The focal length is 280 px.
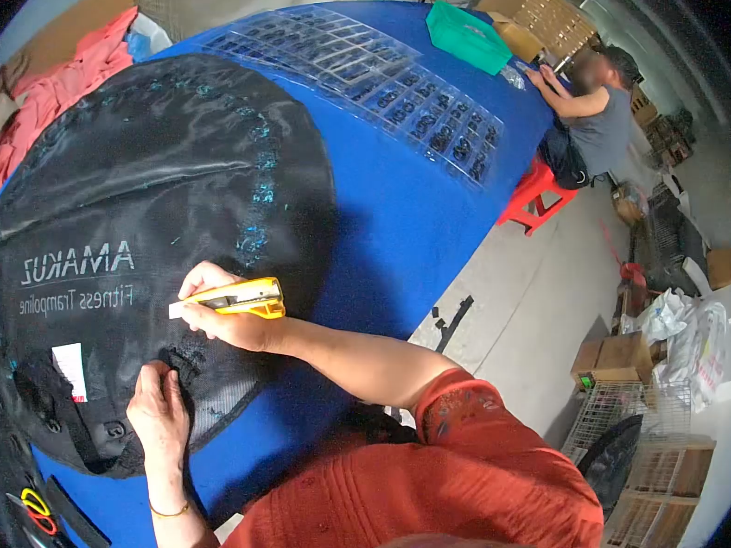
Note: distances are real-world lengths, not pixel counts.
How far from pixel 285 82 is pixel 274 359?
0.579m

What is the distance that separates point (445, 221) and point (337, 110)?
0.327 metres

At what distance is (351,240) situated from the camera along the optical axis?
1.430 ft

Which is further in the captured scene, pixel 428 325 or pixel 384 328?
pixel 428 325

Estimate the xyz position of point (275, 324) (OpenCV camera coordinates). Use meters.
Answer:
(-0.105, 0.058, 0.316)

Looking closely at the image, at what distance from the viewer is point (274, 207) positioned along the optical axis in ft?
1.341

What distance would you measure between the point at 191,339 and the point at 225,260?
0.123 metres

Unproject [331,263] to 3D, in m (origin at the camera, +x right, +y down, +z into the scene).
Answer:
(-0.050, -0.015, 0.421)

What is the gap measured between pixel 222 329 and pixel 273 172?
277mm

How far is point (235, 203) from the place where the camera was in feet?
1.299

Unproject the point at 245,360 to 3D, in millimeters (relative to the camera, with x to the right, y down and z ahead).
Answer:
(-159, 115, 342)

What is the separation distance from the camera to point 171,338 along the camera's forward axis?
31.3 cm

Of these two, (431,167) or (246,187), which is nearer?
(246,187)

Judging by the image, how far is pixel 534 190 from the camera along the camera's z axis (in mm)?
1396

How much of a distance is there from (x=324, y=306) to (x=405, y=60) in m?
0.674

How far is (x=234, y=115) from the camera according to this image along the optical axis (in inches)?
17.70

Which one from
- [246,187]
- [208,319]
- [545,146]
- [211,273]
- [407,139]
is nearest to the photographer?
[208,319]

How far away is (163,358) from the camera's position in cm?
30.0

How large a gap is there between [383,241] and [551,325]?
1445 millimetres

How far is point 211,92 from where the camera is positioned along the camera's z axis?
448 millimetres

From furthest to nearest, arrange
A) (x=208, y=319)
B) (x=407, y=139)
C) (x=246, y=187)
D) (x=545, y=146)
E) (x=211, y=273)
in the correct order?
(x=545, y=146)
(x=407, y=139)
(x=246, y=187)
(x=211, y=273)
(x=208, y=319)

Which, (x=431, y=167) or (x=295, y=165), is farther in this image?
(x=431, y=167)

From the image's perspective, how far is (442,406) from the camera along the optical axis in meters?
0.296
